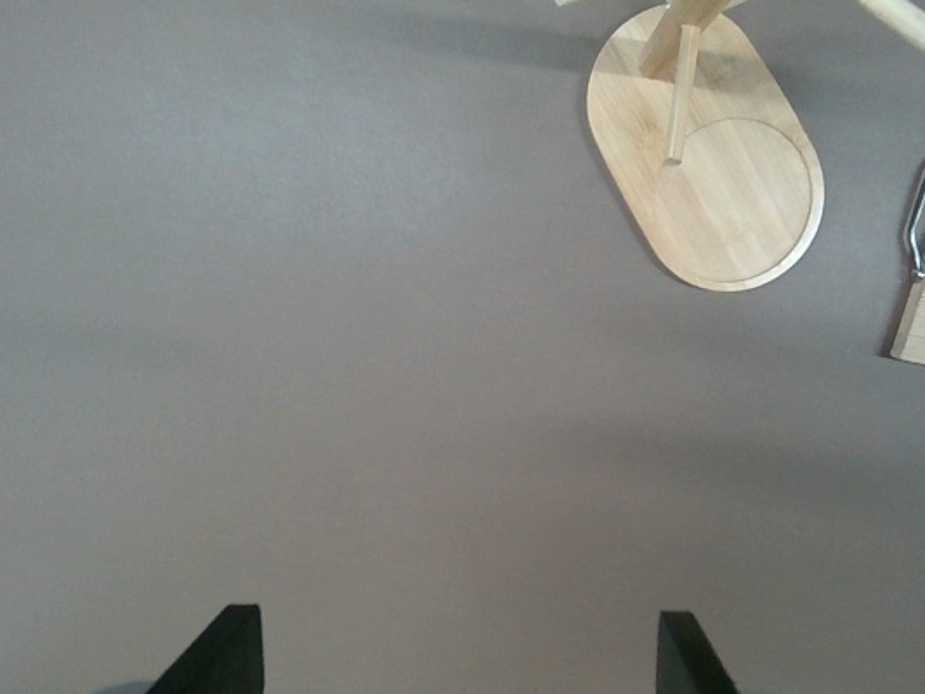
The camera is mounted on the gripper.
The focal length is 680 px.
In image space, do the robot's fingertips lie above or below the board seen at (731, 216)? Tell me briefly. In the picture, the robot's fingertips are below the board seen at (731, 216).
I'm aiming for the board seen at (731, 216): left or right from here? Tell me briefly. My answer: right.
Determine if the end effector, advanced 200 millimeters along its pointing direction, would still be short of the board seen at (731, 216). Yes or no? yes
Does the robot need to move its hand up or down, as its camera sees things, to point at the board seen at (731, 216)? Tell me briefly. Looks like up.
